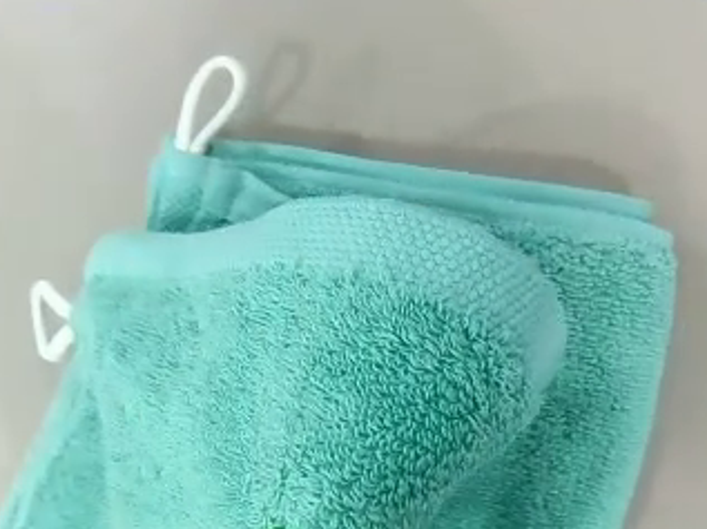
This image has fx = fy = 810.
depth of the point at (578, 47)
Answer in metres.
The depth is 0.247 metres.
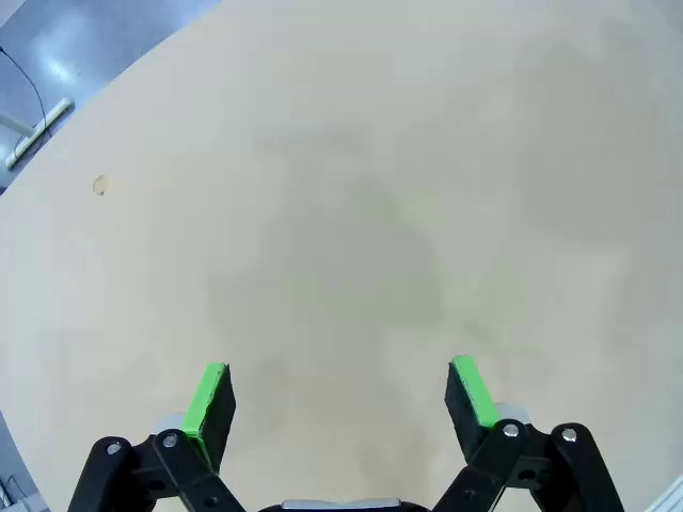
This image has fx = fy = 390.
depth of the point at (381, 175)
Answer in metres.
The depth is 0.262 metres.
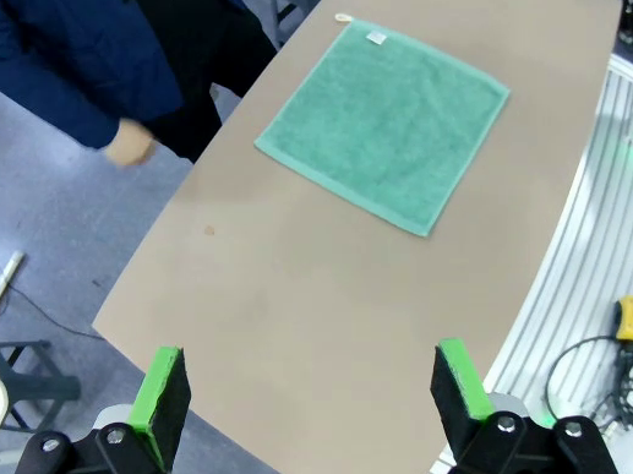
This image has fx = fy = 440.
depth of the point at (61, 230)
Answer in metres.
The depth is 1.830 metres.
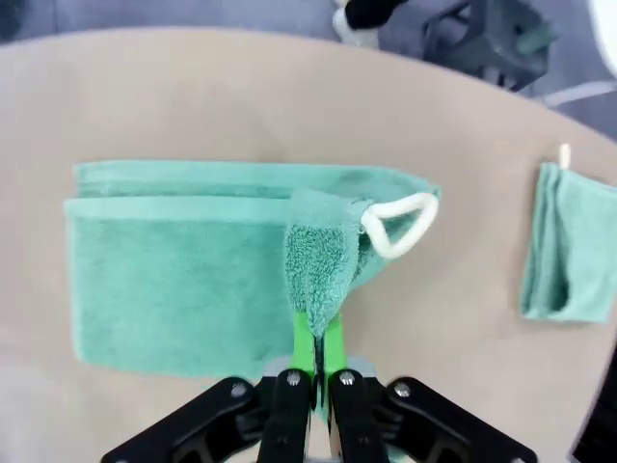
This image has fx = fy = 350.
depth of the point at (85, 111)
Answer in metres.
The depth is 0.249 metres.
